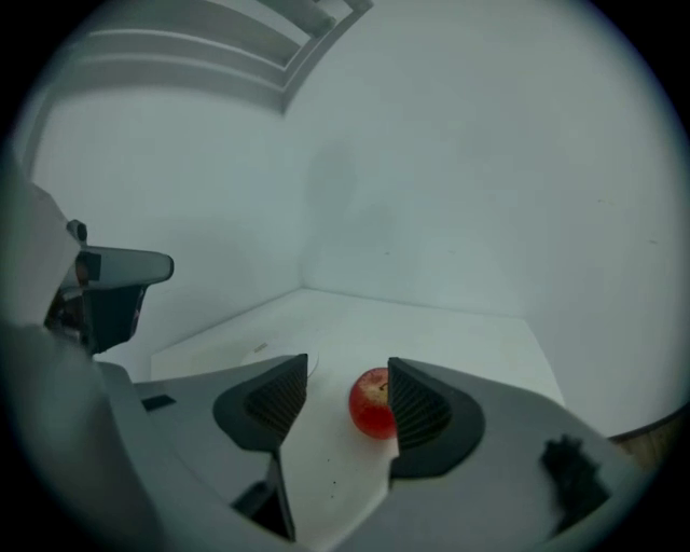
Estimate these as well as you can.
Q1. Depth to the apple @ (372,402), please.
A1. approx. 5.6 in

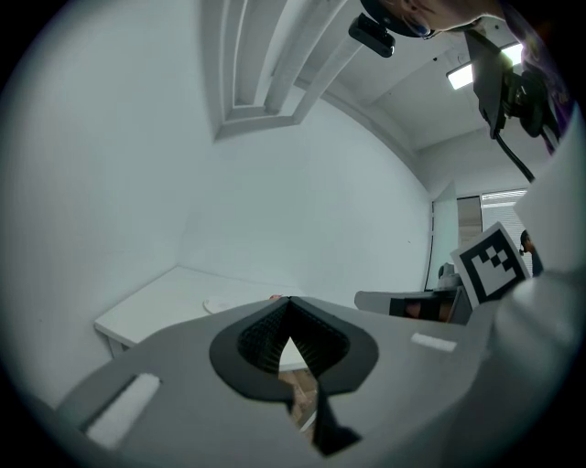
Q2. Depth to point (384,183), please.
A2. approx. 52.7 in

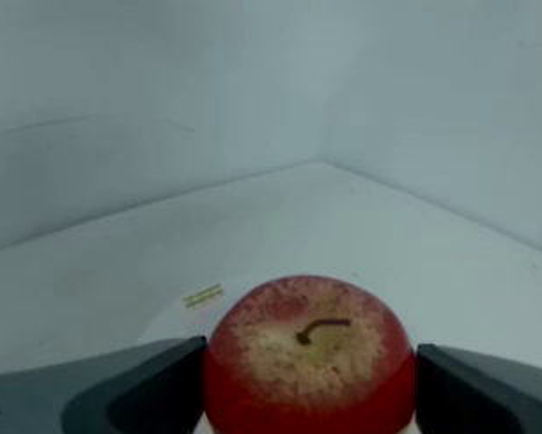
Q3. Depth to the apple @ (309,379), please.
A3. approx. 2.3 in

